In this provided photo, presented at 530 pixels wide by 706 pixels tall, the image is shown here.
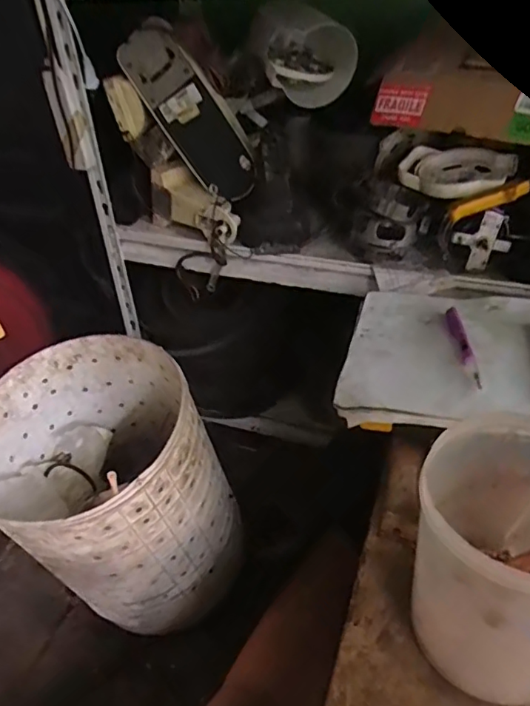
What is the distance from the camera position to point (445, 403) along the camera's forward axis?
55.2cm

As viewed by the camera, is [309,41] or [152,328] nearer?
[309,41]

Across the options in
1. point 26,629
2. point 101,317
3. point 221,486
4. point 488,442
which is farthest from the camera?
point 101,317

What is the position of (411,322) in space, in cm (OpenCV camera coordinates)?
(17.6, -3.7, 67.1)

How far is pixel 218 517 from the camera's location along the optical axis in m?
0.710

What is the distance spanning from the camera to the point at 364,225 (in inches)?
30.39

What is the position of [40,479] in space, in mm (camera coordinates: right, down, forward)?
(-271, 153, 670)

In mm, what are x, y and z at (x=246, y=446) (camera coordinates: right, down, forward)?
(-38, 186, 1105)

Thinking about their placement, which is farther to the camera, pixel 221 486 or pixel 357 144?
pixel 357 144

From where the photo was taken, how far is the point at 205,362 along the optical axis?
39.72 inches

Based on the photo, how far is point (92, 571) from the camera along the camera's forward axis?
24.28 inches

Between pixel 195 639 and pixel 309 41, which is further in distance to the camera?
pixel 309 41

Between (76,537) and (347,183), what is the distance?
0.619m

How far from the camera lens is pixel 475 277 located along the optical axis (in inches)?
29.73

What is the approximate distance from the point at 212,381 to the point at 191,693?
0.493 meters

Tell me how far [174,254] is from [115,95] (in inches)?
9.77

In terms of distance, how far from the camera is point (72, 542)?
0.559m

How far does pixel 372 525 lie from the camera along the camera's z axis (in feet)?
1.793

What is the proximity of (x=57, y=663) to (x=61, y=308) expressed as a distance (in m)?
0.573

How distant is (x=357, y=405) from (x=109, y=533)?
0.284m

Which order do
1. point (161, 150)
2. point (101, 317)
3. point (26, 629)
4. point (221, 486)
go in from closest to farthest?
point (221, 486), point (26, 629), point (161, 150), point (101, 317)

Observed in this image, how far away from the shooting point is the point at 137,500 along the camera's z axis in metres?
0.551

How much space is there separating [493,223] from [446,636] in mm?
517
